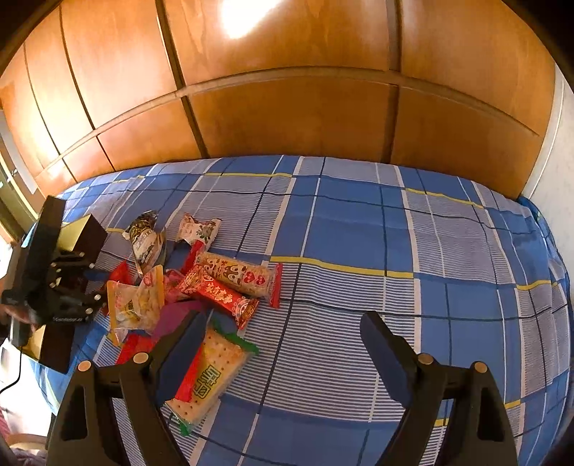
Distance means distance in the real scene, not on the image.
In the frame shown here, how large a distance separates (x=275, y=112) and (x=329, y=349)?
14.88 inches

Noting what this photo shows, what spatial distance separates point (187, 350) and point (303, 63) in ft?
1.284

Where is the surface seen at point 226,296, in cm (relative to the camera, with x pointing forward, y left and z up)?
(20.6, 5.4, -4.4)

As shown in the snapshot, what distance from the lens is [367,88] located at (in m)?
0.267

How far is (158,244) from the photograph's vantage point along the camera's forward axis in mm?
246

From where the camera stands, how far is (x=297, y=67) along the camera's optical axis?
26.5 cm

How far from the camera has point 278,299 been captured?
0.215m

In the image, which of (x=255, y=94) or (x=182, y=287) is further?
(x=255, y=94)

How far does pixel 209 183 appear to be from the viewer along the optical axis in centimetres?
35.8

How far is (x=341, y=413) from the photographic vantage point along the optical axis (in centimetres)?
14.4

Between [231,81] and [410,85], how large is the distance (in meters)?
0.307

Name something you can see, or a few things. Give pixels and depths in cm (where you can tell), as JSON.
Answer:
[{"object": "green-edged cracker packet", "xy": [215, 373], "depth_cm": 16.1}, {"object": "sheet", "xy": [395, 251], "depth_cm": 23.5}, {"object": "dark box", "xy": [82, 233]}]

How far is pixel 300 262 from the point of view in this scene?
24.2cm

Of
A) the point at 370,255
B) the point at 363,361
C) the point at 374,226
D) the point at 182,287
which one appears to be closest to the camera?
the point at 363,361

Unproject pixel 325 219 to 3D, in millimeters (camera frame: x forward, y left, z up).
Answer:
(276, -55, 40)

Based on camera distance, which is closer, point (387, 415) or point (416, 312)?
point (387, 415)

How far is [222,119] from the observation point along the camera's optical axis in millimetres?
371

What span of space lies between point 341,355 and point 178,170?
43.9 cm
